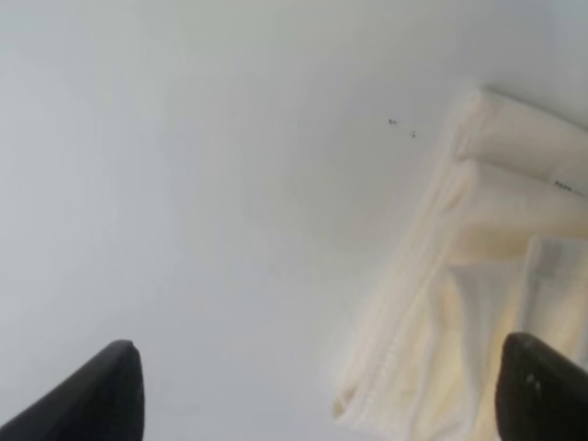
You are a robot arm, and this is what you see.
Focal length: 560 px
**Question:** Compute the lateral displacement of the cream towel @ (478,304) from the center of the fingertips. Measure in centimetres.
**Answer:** right: 6.2 centimetres

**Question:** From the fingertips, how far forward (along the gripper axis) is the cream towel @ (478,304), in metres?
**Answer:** 0.075 metres

